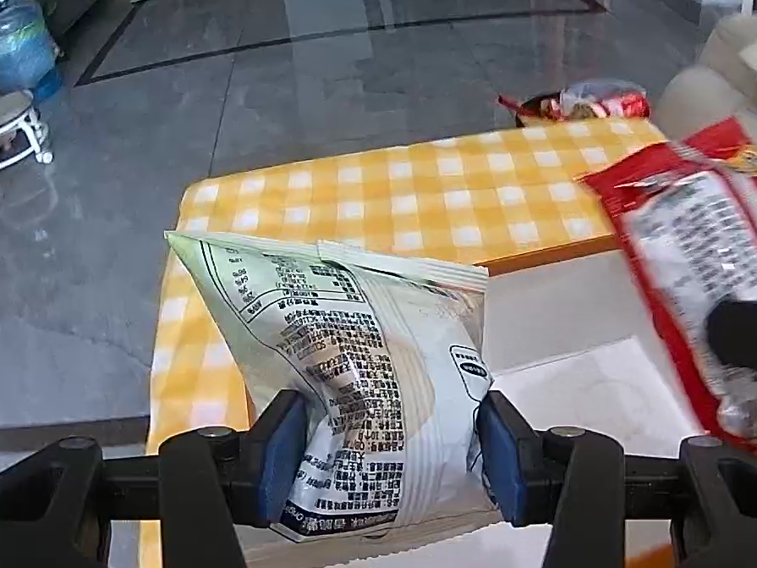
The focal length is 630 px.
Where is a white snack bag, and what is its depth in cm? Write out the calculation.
Location: (361, 360)
Edges: (329, 242), (331, 536)
Apparent size = √((331 − 329)² + (536 − 242)²) = 294 px
Real size ≈ 6.7 cm
Distance from the camera = focal length × real size / apparent size = 630 × 6.7 / 294 = 14.4 cm
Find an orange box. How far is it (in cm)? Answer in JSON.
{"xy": [573, 360], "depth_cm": 46.7}
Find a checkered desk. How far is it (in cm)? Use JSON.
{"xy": [437, 190], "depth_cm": 65.2}
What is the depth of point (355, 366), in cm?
13.3
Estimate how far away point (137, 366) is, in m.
1.029
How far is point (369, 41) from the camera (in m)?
2.131
